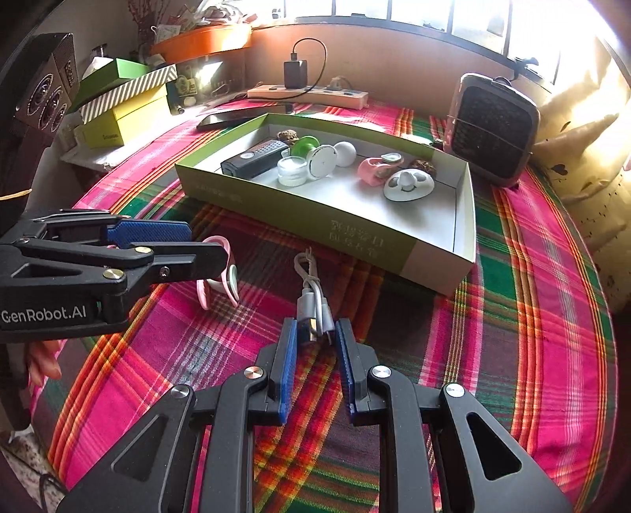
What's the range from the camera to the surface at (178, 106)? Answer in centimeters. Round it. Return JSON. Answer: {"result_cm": 45}
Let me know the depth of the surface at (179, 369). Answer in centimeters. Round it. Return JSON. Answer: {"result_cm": 11}
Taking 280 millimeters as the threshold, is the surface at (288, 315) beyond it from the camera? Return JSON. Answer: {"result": false}
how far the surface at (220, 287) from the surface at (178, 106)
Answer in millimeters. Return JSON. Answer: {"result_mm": 589}
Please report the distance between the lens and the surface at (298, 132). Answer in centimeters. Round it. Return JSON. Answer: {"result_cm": 26}
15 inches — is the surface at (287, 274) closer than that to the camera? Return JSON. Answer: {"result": true}
